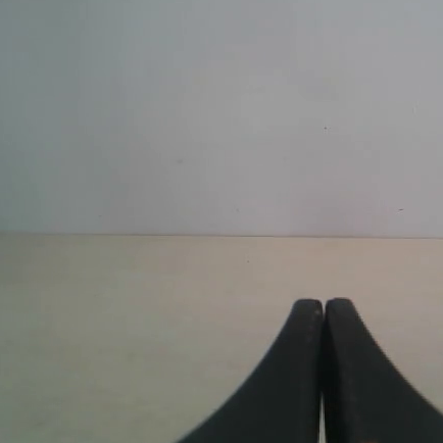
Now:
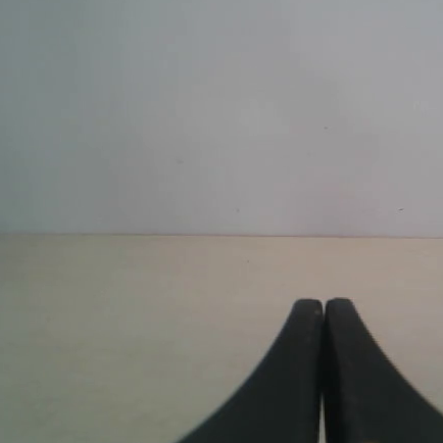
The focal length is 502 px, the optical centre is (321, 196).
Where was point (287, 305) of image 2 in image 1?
[287, 305]
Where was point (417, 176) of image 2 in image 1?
[417, 176]
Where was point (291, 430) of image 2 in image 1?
on the gripper
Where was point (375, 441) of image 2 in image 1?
on the gripper
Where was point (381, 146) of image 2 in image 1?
[380, 146]
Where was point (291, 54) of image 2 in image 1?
[290, 55]
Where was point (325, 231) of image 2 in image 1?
[324, 231]
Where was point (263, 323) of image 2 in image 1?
[263, 323]
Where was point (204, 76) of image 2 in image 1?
[204, 76]
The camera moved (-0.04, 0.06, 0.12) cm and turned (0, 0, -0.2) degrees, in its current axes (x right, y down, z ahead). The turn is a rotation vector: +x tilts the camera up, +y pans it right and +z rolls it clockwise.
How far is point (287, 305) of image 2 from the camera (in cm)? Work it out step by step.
In image 1: (287, 305)
Lens distortion: small
Without the rotation = (287, 305) rotated by (0, 0, 0.2) degrees = (287, 305)
Parallax in x = 287 - 287 = 0 px, too small to triangulate
Depth ≈ 59.0 cm
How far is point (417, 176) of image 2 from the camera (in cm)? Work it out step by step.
In image 1: (417, 176)
Lens distortion: small
Without the rotation = (417, 176) rotated by (0, 0, 0.2) degrees = (417, 176)
Parallax in x = 417 - 417 = 0 px, too small to triangulate
Depth ≈ 66.2 cm
